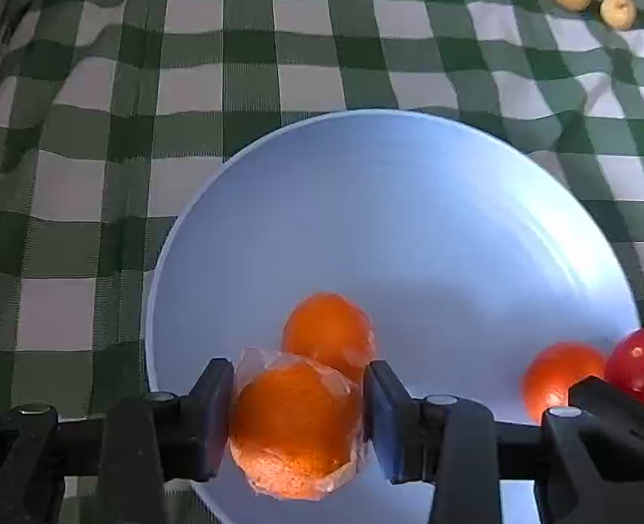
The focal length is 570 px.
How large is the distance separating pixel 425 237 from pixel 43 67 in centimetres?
20.3

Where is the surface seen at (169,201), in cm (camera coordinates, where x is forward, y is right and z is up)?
(23.3, -6.4, 2.5)

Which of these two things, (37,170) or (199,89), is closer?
(37,170)

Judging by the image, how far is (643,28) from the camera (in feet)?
1.099

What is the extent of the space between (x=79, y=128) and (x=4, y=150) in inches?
1.46

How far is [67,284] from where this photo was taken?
0.208 meters

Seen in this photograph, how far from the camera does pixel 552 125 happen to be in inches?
11.05

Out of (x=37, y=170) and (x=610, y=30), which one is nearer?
(x=37, y=170)

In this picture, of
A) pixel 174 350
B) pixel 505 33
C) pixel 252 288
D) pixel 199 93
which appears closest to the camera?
pixel 174 350

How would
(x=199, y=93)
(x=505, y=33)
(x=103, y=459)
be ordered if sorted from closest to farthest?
(x=103, y=459)
(x=199, y=93)
(x=505, y=33)

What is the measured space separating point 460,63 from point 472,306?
14.3cm

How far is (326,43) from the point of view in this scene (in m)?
0.286

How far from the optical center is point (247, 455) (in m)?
0.128

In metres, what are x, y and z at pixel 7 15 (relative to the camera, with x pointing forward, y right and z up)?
(0.260, -0.175, 0.136)

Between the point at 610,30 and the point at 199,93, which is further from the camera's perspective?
the point at 610,30

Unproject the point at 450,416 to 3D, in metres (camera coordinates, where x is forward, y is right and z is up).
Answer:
(0.098, 0.023, -0.028)

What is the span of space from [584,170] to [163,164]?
0.210 meters

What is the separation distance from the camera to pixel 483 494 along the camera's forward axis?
72mm

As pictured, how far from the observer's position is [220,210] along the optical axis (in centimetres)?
20.9

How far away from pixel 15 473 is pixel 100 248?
159 millimetres

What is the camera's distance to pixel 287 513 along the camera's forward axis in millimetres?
173

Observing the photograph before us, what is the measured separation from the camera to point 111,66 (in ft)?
0.841

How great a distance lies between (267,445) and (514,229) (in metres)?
0.159
